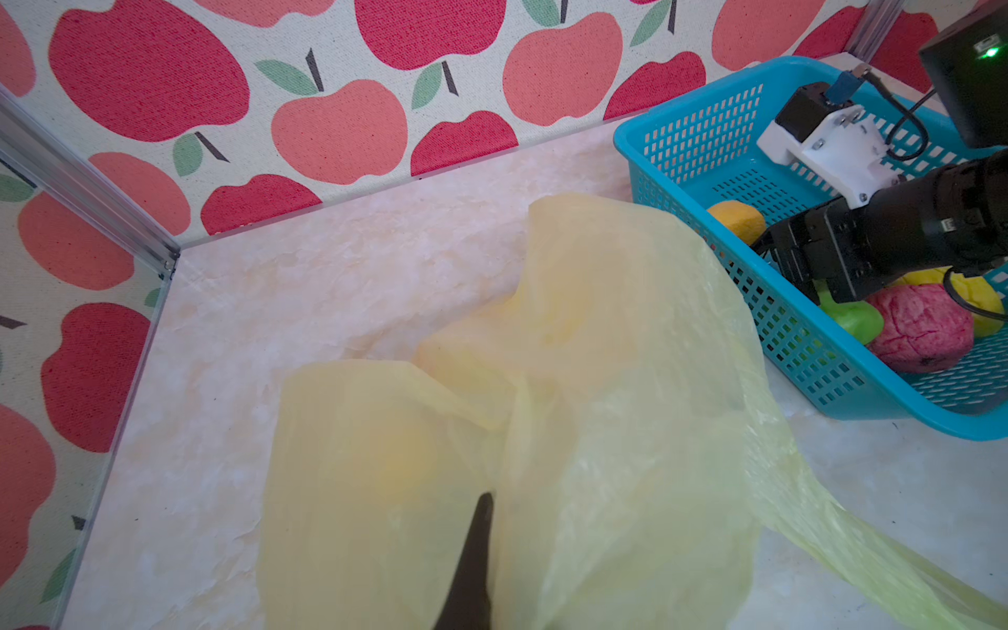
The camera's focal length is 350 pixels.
camera to the basket located at column 688, row 145 distance pls
Answer in centimeters. Answer: 43.2 cm
From where this photo was taken, how far away is the fruit located at column 562, row 66 in centimeters? Answer: 52.8 cm
The fruit located at column 562, row 66: how long in centimeters? Answer: 18.7 cm
